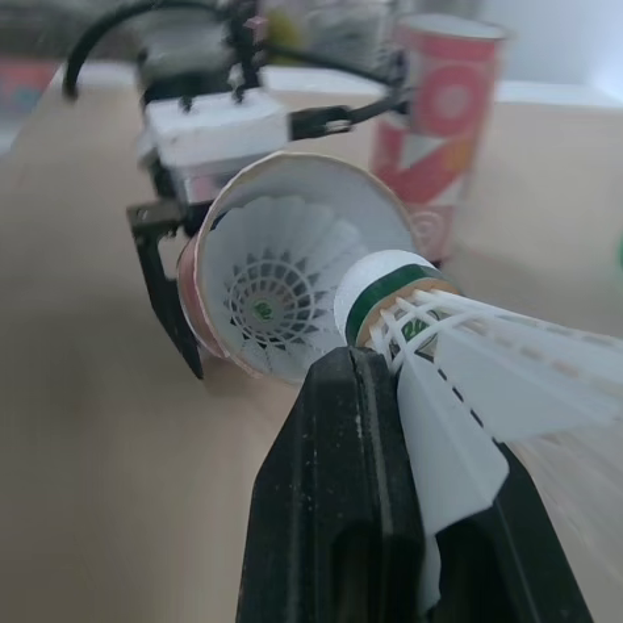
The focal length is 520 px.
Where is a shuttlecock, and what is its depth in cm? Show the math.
Pixel: (292, 222)
Edges: (219, 355), (353, 167)
Apparent size = √((353 - 219)² + (355 - 167)²) = 231 px
Physical size ≈ 7.7 cm
Distance = focal length × physical size / apparent size = 520 × 7.7 / 231 = 17.3 cm
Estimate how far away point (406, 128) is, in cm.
30.3
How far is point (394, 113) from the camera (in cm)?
30.2
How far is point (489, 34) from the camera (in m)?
0.291
